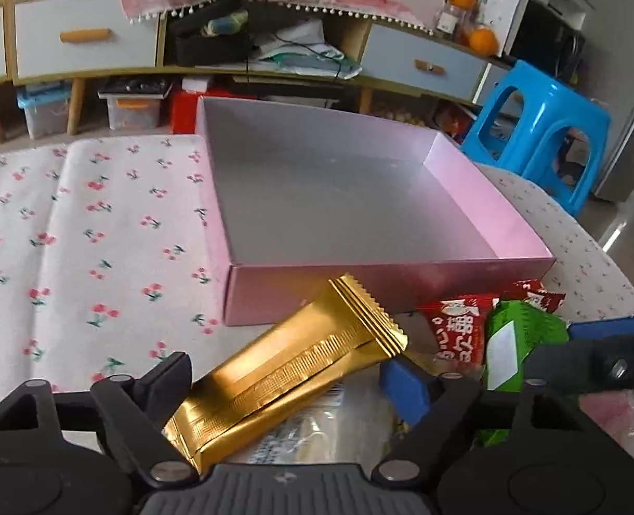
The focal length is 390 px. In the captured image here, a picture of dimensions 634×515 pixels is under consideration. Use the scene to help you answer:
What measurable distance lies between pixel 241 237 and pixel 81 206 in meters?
0.115

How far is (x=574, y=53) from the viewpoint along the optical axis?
3.638 feet

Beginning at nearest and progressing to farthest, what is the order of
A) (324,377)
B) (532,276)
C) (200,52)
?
(324,377) < (532,276) < (200,52)

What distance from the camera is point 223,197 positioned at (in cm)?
27.1

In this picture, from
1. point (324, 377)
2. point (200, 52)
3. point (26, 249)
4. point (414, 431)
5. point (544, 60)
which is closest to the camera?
point (414, 431)

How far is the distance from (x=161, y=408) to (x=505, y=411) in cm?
9.9

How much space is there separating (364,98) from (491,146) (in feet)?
1.516

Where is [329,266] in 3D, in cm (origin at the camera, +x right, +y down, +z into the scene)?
(0.6, 0.4, 18.2)

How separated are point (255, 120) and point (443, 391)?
0.925ft

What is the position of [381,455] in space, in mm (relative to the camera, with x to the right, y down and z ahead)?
(26, 75, 132)

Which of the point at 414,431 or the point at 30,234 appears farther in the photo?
the point at 30,234

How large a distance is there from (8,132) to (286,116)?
962mm

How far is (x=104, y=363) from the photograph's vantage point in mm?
159

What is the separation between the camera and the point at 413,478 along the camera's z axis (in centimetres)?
5.7

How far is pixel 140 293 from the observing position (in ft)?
0.635

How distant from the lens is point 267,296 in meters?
0.184

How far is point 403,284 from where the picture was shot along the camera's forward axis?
0.697ft

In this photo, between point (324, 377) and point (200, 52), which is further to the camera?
point (200, 52)

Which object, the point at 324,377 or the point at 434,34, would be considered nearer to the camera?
the point at 324,377

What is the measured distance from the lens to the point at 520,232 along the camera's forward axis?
11.67 inches

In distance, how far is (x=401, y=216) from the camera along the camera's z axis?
0.320 meters

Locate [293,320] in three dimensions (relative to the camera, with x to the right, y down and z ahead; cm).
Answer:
(-0.9, 2.3, 14.3)

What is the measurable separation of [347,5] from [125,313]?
38.77 inches
